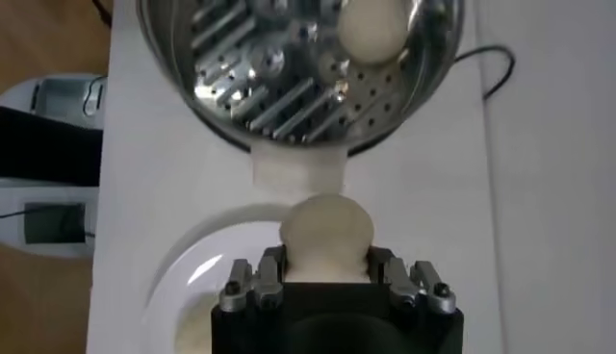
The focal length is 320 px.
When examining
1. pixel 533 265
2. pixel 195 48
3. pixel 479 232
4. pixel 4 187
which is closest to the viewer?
pixel 195 48

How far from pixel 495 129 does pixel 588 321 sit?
288mm

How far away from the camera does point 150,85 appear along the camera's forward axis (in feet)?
1.562

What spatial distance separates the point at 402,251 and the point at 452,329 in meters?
0.351

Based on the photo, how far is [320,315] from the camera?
137 millimetres

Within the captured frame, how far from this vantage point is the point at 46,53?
48.17 inches

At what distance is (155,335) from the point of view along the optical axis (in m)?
0.411

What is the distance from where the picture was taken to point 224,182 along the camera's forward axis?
46.4 centimetres

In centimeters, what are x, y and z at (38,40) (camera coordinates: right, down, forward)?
(-107.0, -53.9, 122.8)

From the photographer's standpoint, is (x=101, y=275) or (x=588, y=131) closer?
(x=588, y=131)

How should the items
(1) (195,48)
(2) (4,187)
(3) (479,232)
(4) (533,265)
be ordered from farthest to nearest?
(2) (4,187) → (3) (479,232) → (4) (533,265) → (1) (195,48)

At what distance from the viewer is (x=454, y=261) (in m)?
0.474

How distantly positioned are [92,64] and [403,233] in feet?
4.451

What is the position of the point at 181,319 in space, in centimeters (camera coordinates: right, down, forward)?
(-17.7, 19.2, 42.5)

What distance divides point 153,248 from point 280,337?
384 millimetres

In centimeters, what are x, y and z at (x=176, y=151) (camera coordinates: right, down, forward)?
(-20.0, -4.0, 46.5)

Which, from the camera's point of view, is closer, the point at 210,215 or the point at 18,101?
the point at 210,215

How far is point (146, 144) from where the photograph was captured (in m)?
0.463

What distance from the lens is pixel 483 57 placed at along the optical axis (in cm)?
52.2

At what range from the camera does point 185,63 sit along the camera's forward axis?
0.330m

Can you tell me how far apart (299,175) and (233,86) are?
0.135 meters

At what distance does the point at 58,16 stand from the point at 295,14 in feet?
4.636

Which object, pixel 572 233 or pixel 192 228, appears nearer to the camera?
pixel 572 233
